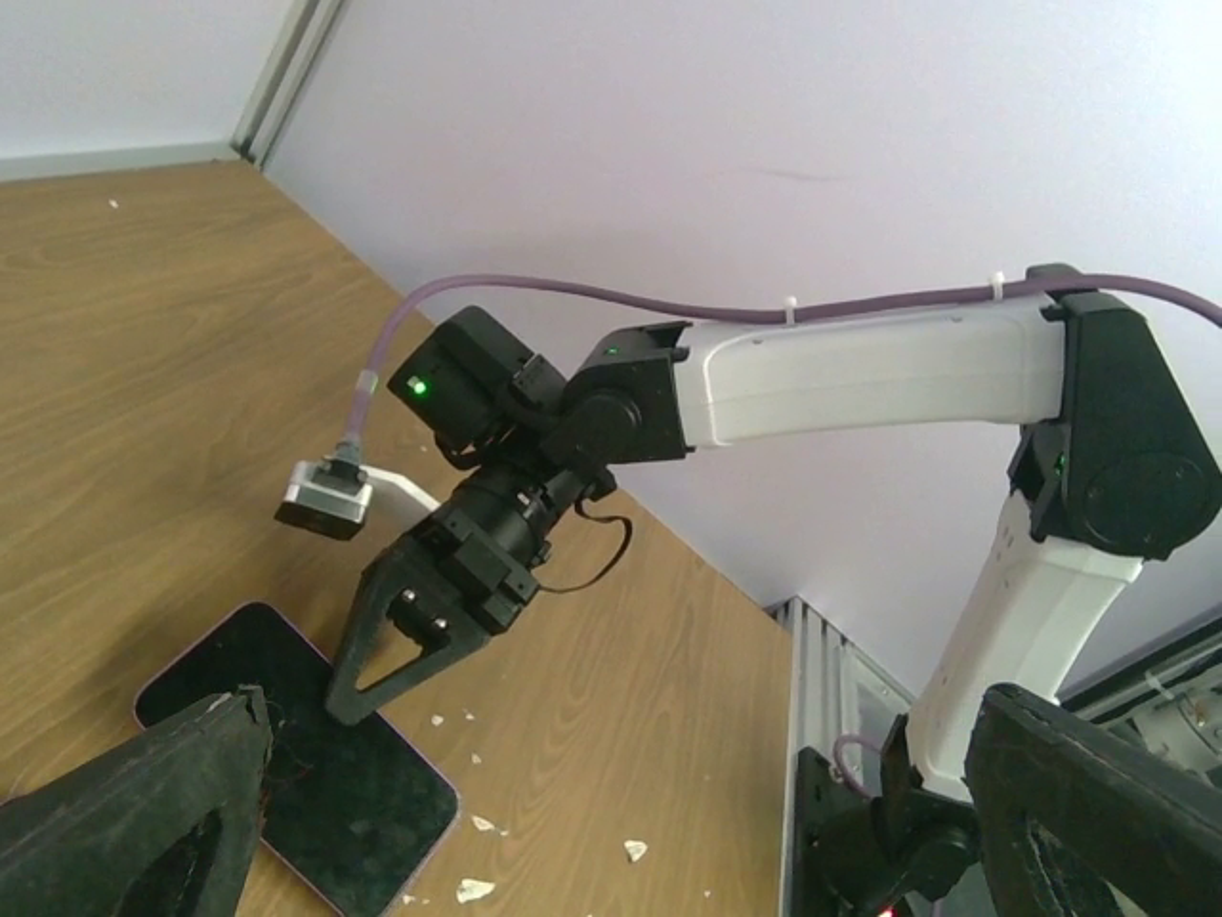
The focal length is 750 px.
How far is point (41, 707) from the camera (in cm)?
30.8
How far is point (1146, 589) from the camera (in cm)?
71.7
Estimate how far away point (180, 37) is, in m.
0.568
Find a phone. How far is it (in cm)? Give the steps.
Position in the image: (358, 810)
Endpoints: (190, 648), (417, 867)
Span in the image = sqrt((417 - 190)^2 + (867 - 648)^2) = 315 px
Physical span ≈ 14.2 cm
Distance = focal length * physical span / span in the image = 750 * 14.2 / 315 = 33.8 cm
